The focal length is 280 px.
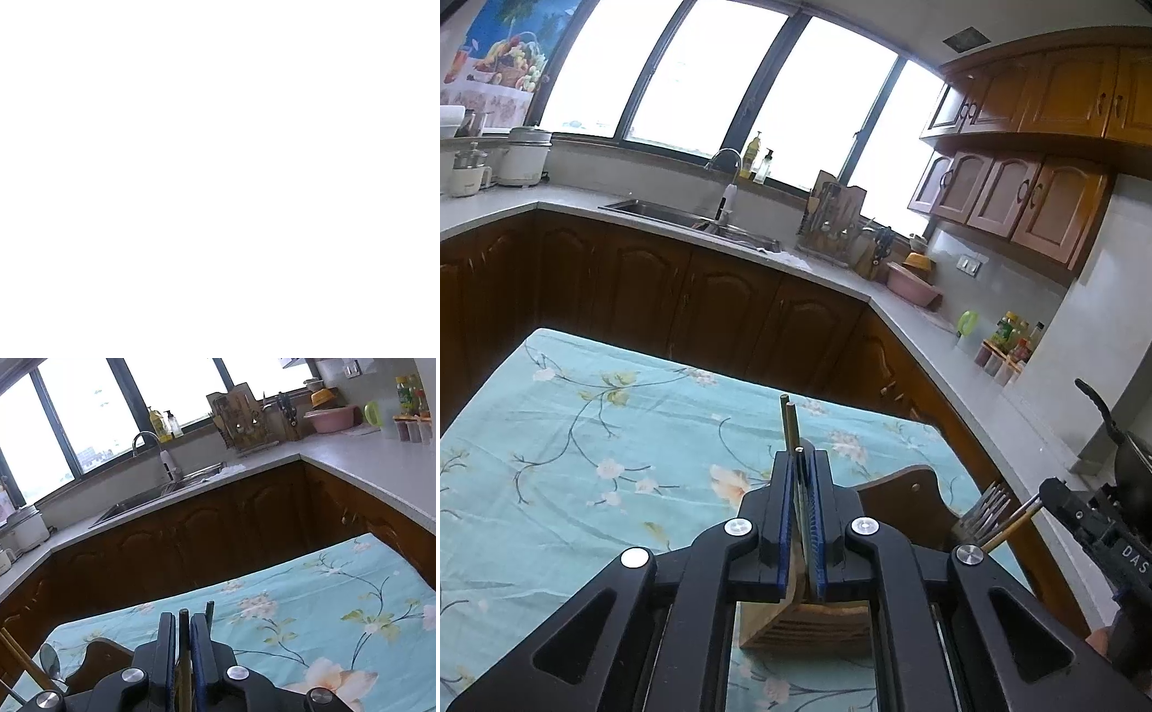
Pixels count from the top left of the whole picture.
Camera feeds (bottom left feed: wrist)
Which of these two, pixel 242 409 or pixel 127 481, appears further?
pixel 127 481

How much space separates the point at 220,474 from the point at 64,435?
134.6cm

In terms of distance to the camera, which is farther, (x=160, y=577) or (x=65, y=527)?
(x=65, y=527)

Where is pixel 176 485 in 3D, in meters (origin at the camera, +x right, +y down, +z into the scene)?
(-0.230, -0.282, 1.544)

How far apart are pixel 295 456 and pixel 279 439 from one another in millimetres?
443

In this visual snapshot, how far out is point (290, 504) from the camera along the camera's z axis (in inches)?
49.96

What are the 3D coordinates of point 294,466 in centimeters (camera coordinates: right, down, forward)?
(35.4, -31.1, 120.1)

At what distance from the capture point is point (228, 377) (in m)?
1.692

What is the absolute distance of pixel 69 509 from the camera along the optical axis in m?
1.873

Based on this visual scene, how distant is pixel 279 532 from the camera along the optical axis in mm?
1320

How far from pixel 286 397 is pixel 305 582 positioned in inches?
52.40

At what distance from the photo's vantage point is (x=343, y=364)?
50.39 inches

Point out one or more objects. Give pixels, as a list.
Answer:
- pale wooden stick (185, 683)

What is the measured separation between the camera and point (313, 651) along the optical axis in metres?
0.312

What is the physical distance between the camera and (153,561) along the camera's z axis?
1.372m

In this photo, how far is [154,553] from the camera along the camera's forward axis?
4.448 feet

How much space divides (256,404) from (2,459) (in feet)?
6.805

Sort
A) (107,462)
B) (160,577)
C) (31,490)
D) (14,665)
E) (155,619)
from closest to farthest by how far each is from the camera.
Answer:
(155,619)
(14,665)
(160,577)
(107,462)
(31,490)
